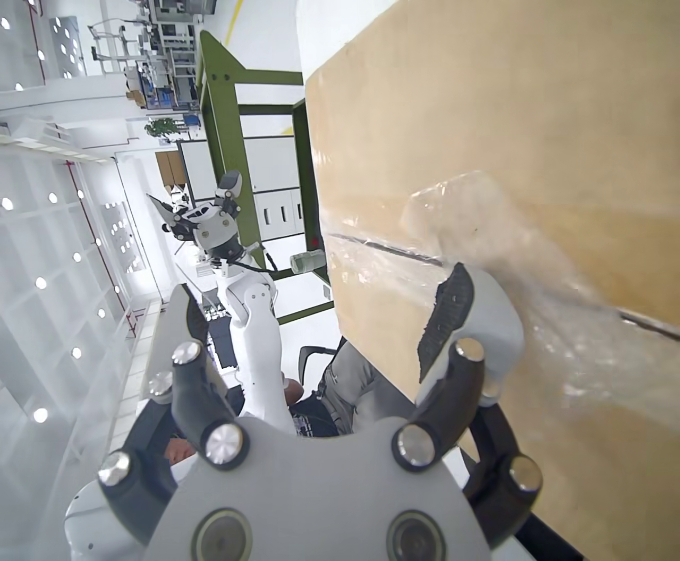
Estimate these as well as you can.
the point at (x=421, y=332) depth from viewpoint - 6.2 inches.
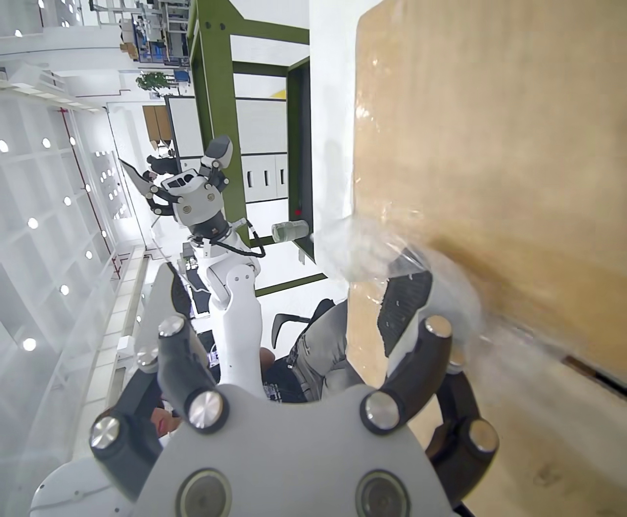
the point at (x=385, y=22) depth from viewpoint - 3.6 inches.
